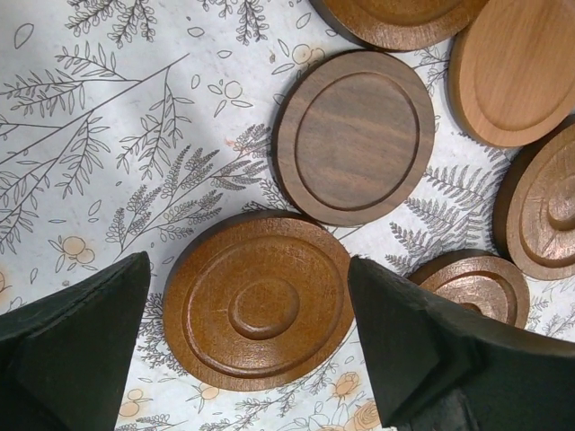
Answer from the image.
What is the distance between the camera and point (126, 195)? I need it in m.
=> I'd estimate 0.178 meters.
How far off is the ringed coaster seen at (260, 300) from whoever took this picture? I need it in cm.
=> Maybe 21.2 centimeters.
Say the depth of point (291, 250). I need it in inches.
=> 8.1 inches, roughly.
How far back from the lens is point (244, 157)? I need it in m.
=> Maybe 0.191 meters.
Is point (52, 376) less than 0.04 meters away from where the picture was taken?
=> No
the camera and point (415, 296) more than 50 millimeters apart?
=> Yes
